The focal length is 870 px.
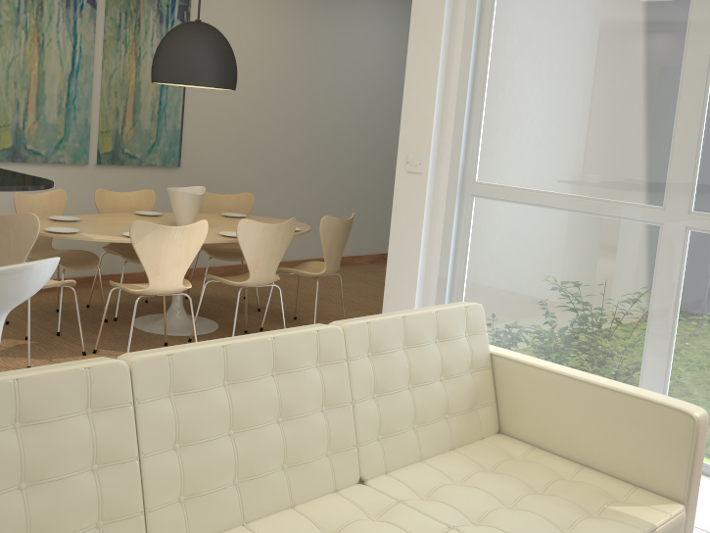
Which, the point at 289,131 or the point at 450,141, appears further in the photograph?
the point at 289,131

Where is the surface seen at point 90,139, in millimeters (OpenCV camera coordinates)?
(-2144, -1029, 6957)

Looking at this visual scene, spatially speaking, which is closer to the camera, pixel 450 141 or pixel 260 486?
pixel 260 486

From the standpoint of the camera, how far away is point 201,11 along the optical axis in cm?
750

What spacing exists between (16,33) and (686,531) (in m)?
5.61

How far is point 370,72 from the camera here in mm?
9221

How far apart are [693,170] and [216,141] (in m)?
4.71

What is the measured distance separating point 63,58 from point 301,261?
10.8ft

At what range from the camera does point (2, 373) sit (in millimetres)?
2012

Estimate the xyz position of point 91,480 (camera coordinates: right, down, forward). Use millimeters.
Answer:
(-632, 512, 2096)

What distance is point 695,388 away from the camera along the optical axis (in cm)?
436

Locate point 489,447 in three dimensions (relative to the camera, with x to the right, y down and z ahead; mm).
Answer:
(484, 650, 3171)

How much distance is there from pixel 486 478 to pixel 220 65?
379 centimetres

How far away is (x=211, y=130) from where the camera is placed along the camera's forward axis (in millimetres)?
7818

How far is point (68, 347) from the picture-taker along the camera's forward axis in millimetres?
5479

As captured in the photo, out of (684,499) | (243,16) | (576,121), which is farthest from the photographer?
(243,16)

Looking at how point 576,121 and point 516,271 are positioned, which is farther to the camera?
point 516,271

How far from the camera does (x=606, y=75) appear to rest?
15.0ft

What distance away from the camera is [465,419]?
3.18 metres

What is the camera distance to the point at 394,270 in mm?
5435

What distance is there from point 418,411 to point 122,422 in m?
1.16

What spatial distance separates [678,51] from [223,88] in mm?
2944

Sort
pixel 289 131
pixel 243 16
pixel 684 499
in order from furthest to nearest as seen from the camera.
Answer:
pixel 289 131 → pixel 243 16 → pixel 684 499
